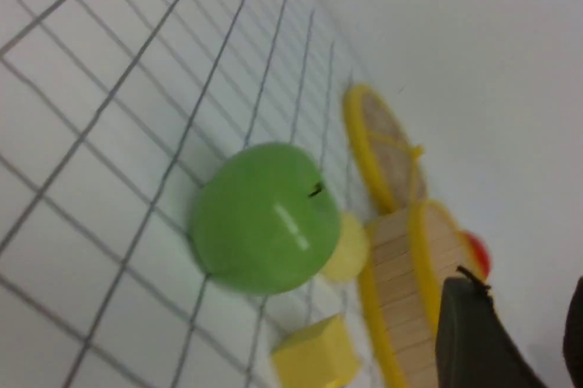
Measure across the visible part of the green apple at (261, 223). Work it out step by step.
True size ≈ 7.5 cm
Edges: (228, 160), (295, 288)
Size in the image = √((295 - 228)² + (288 - 160)²) = 144 px
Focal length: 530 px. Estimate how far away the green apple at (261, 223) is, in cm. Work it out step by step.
Depth = focal length · true size / size in the image = 530 · 7.5 / 144 = 27.6 cm
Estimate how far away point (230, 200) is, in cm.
25.9
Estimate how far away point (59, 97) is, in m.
0.244
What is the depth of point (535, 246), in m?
0.970
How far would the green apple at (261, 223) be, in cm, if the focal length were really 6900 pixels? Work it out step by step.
Depth = focal length · true size / size in the image = 6900 · 7.5 / 144 = 359.4 cm
